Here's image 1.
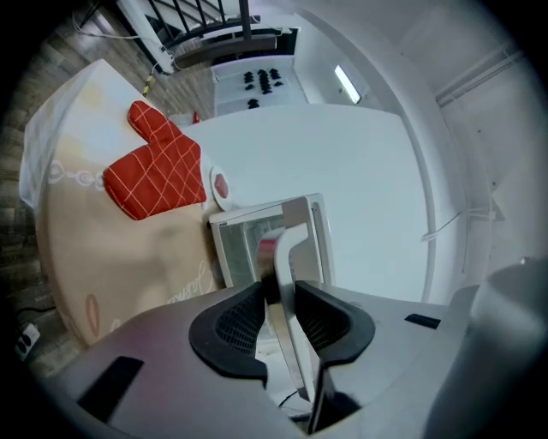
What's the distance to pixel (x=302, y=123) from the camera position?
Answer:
Roughly 0.599 meters.
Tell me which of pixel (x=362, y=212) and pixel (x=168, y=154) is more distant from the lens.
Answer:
Pixel (x=362, y=212).
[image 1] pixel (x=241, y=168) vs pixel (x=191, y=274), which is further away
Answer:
Pixel (x=241, y=168).
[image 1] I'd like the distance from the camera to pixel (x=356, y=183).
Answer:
Roughly 0.614 meters.
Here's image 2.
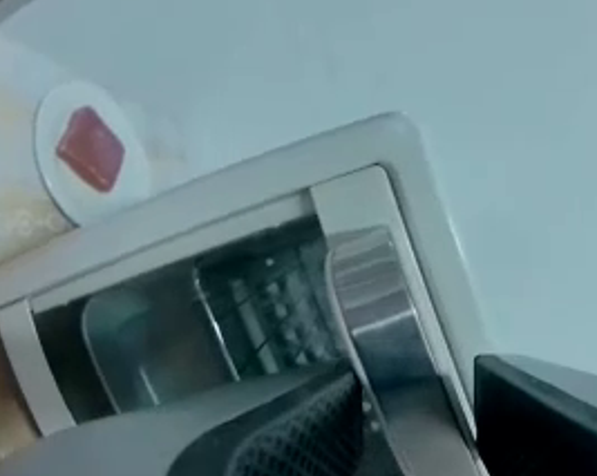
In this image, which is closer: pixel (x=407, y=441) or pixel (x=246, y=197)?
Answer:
Pixel (x=407, y=441).
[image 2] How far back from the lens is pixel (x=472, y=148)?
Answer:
Roughly 0.430 meters.
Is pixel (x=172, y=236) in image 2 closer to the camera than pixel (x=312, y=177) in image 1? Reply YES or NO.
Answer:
YES.
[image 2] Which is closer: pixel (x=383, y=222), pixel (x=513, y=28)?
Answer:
Pixel (x=383, y=222).
